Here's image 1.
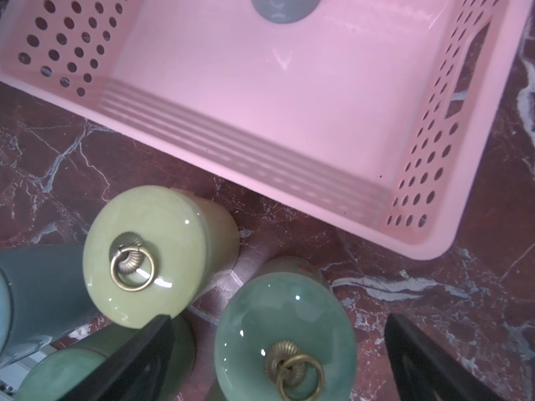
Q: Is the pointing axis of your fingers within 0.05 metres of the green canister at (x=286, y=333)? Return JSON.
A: {"estimate": true}
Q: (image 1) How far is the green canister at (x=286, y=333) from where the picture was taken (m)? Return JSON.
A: {"estimate_m": 0.120}
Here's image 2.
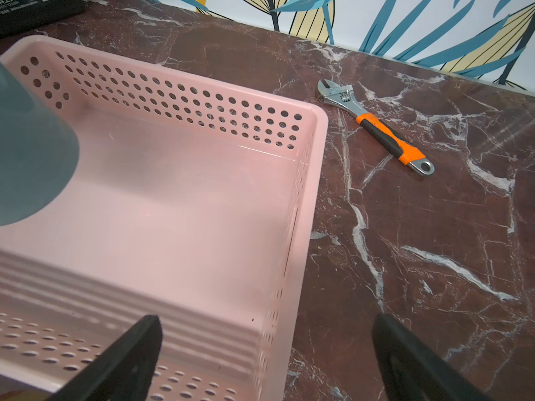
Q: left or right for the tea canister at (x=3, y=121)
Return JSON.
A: {"estimate": "left"}
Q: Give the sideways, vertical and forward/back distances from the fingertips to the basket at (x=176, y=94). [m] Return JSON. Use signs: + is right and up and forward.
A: {"right_m": -0.105, "up_m": 0.071, "forward_m": 0.217}
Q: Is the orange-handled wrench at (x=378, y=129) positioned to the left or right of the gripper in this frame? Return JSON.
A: {"estimate": "right"}
